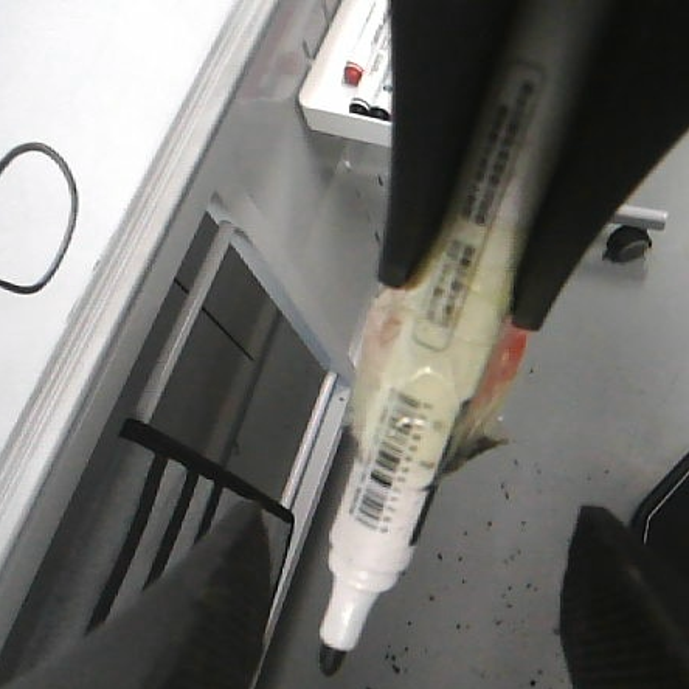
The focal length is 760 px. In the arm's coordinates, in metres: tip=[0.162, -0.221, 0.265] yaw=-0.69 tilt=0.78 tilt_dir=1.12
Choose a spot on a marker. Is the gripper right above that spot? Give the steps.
Marker: pixel (433, 337)
Where the gripper would land: (428, 567)
Error right in the picture ~ 0.004 m
Error up in the picture ~ 0.031 m
Picture right, in the arm's axes = (cos(yaw), sin(yaw)) = (cos(-0.69), sin(-0.69)) = (0.771, -0.637)
Picture up, in the arm's axes = (-sin(yaw), cos(yaw)) = (0.637, 0.771)
Move = error right * picture right + error up * picture up = 0.004 * (0.771, -0.637) + 0.031 * (0.637, 0.771) = (0.023, 0.021) m
Target = tip + move = (0.162, -0.221) + (0.023, 0.021) = (0.185, -0.200) m
Length of the move = sqrt(0.023**2 + 0.021**2) = 0.031 m
Lined up (within 0.02 m)? 0.031 >= 0.02, so no
